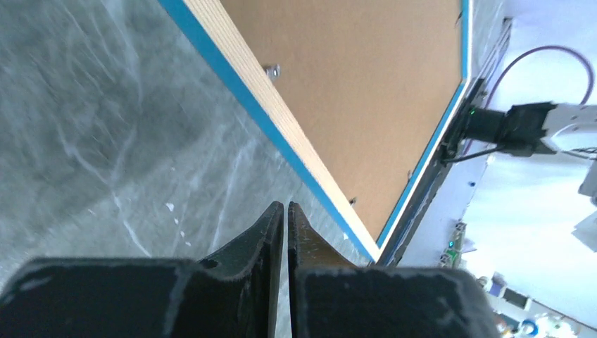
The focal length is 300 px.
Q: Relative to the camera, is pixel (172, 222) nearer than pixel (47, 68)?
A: No
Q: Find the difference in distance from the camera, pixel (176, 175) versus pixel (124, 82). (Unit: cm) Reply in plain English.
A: I'd say 3.4 cm.
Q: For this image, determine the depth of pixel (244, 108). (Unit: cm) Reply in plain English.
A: It's 18.9 cm away.
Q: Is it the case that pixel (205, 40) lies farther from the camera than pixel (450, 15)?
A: No
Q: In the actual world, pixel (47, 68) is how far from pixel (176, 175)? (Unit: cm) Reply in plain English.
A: 7.3 cm or so.
